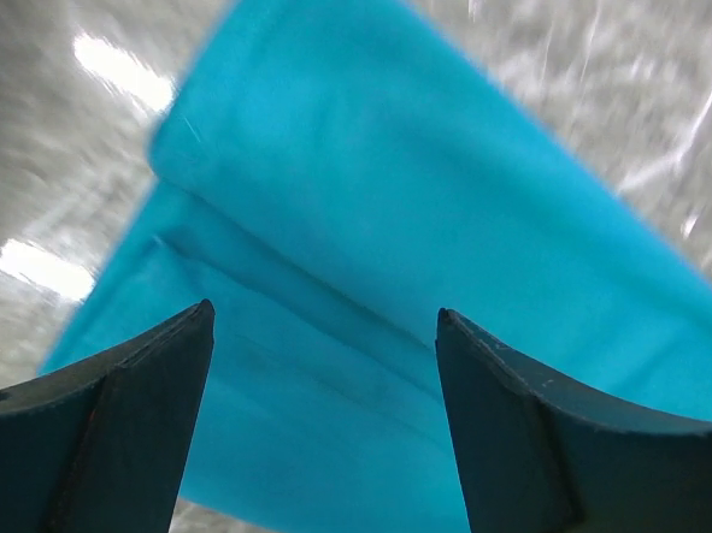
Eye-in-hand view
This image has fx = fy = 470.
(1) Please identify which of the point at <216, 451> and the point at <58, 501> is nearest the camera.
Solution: The point at <58, 501>
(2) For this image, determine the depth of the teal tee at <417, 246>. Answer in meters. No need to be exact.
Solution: 0.22 metres
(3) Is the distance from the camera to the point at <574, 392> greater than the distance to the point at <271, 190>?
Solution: No
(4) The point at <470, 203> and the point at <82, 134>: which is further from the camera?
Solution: The point at <470, 203>
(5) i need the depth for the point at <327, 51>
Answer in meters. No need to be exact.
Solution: 0.19 metres
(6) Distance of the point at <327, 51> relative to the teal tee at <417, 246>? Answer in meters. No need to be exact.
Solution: 0.09 metres
